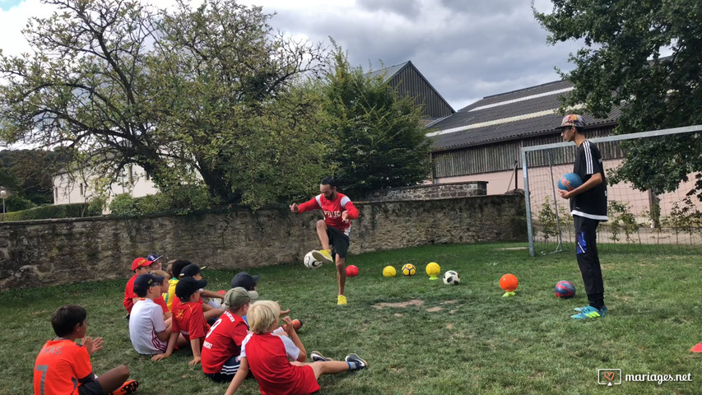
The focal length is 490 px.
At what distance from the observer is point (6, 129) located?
11.1 m

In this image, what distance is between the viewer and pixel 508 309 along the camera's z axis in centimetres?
646

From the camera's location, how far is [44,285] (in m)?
11.0

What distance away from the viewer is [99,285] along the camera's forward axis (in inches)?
445

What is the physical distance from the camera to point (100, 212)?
54.1 feet

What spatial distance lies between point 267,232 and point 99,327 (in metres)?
7.00

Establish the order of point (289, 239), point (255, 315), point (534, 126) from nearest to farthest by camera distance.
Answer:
point (255, 315) < point (289, 239) < point (534, 126)

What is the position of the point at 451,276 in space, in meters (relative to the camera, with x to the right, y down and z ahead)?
(1.83, 1.43, 8.84)

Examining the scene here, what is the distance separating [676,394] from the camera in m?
3.36

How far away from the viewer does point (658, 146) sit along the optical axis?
12.0 m

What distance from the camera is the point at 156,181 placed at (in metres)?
12.9

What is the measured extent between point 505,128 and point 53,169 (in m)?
22.8

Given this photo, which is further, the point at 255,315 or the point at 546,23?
the point at 546,23

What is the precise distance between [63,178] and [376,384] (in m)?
11.7

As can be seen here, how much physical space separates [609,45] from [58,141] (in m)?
13.9

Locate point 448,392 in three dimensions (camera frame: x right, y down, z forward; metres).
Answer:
(0.77, 1.52, 3.80)

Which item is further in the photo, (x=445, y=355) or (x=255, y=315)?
(x=445, y=355)

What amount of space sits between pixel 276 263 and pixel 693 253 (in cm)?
1060

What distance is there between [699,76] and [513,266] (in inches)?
270

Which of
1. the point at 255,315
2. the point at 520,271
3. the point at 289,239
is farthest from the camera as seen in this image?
the point at 289,239

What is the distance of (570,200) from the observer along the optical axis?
585 centimetres

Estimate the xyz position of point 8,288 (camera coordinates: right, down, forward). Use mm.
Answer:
(-7474, 1985, 10602)
